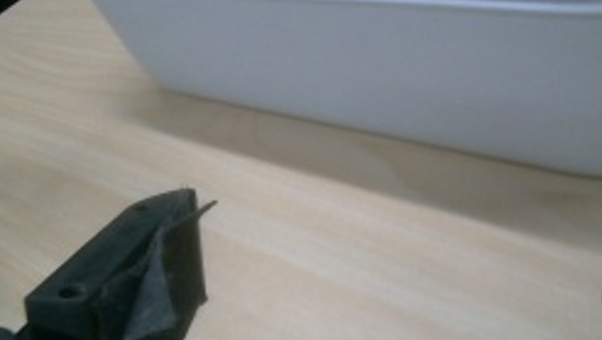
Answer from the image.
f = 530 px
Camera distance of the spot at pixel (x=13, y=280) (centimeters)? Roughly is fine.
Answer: around 27 centimeters
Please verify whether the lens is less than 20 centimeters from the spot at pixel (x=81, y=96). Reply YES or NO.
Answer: NO
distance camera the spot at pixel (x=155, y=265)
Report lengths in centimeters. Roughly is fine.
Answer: around 8 centimeters
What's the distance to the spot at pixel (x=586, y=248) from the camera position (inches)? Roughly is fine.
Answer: around 7 inches
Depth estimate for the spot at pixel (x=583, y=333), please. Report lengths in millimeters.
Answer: around 166 millimeters
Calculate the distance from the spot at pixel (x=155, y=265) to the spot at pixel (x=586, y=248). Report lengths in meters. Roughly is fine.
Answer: around 0.17 meters
